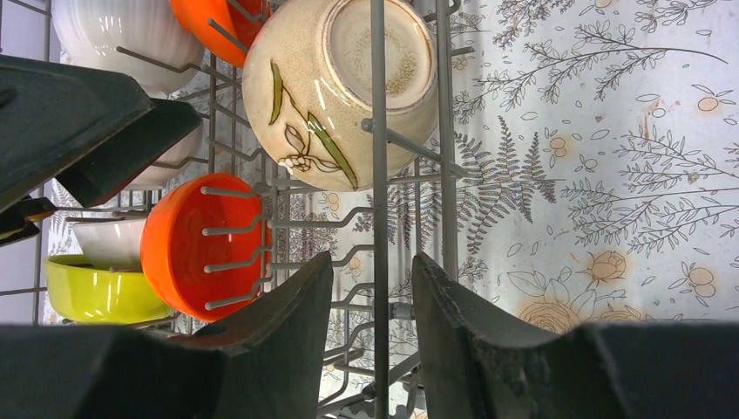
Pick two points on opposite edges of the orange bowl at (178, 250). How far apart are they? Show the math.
Actual span ≈ 8.8 cm
Edges: (141, 257), (260, 241)
Apparent span = √((260 - 141)² + (257 - 241)²) = 120 px
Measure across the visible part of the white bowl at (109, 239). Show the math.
Actual span ≈ 3.7 cm
Edges: (108, 221), (109, 268)
Apparent span = √((109 - 108)² + (268 - 221)²) = 47 px
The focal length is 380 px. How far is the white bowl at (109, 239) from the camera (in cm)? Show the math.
Depth = focal length · actual span / apparent span = 380 · 3.7 / 47 = 29.9 cm
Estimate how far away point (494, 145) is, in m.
0.268
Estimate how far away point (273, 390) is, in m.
0.065
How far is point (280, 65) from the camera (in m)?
0.174
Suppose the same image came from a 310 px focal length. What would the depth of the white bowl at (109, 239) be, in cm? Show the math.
Depth = focal length · actual span / apparent span = 310 · 3.7 / 47 = 24.4 cm
